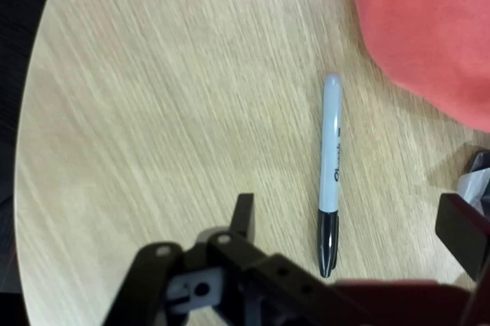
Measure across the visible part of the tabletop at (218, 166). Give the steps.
Actual size: about 28.1 cm
Opposite edges: (16, 166), (463, 166)
Size in pixels = 463 - 16 = 447 px
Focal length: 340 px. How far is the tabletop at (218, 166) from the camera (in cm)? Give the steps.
Distance from the camera = focal length * actual size / size in pixels = 340 * 28.1 / 447 = 21.4 cm
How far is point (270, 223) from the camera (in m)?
0.220
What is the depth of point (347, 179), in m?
0.212
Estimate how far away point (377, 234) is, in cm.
22.2
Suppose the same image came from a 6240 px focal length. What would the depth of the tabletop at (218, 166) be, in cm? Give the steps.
Distance from the camera = focal length * actual size / size in pixels = 6240 * 28.1 / 447 = 392.3 cm
